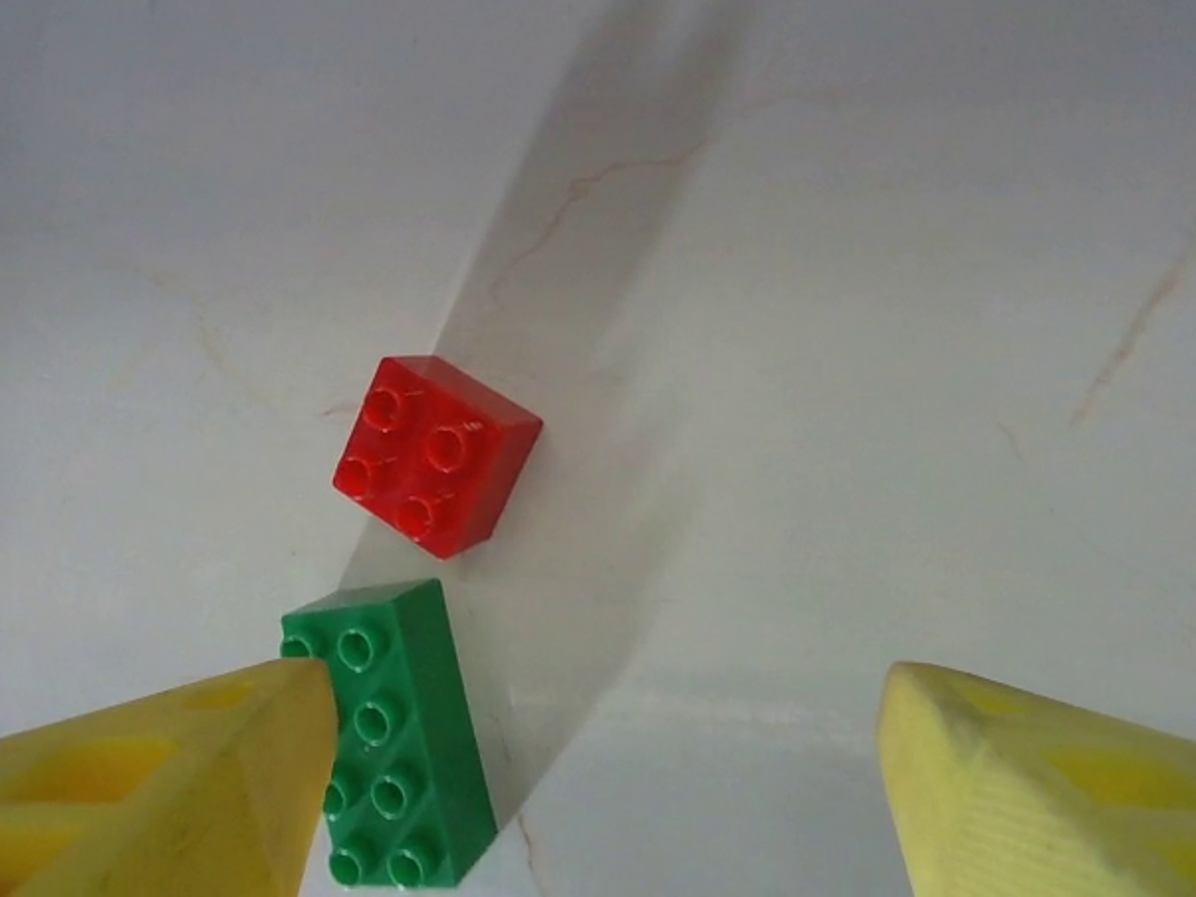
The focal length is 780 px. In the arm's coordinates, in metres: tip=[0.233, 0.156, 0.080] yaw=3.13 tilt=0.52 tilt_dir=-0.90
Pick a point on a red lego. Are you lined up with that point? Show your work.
Red lego: pixel (439, 445)
Spot straight below the gripper: (719, 565)
Offset right in the picture: about -0.051 m
Offset up in the picture: about 0.024 m
Picture right, in the arm's axes = (cos(yaw), sin(yaw)) = (cos(3.13), sin(3.13)) = (-1.000, 0.012)
Picture up, in the arm's axes = (-sin(yaw), cos(yaw)) = (-0.012, -1.000)
Move = offset right * picture right + offset up * picture up = -0.051 * (-1.000, 0.012) + 0.024 * (-0.012, -1.000) = (0.051, -0.025) m
Target = tip + move = (0.233, 0.156) + (0.051, -0.025) = (0.284, 0.131) m
Length of the move = sqrt(0.051^2 + (-0.025)^2) = 0.057 m
Lined up (within 0.02 m)? 0.057 >= 0.02, so no
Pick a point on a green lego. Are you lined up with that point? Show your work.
Green lego: pixel (409, 816)
Spot straight below the gripper: (719, 565)
Offset right in the picture: about -0.061 m
Offset up in the picture: about -0.057 m
Picture right, in the arm's axes = (cos(yaw), sin(yaw)) = (cos(3.13), sin(3.13)) = (-1.000, 0.012)
Picture up, in the arm's axes = (-sin(yaw), cos(yaw)) = (-0.012, -1.000)
Move = offset right * picture right + offset up * picture up = -0.061 * (-1.000, 0.012) + (-0.057) * (-0.012, -1.000) = (0.062, 0.056) m
Target = tip + move = (0.233, 0.156) + (0.062, 0.056) = (0.295, 0.212) m
Length of the move = sqrt(0.062^2 + 0.056^2) = 0.084 m
Lined up (within 0.02 m)? 0.084 >= 0.02, so no
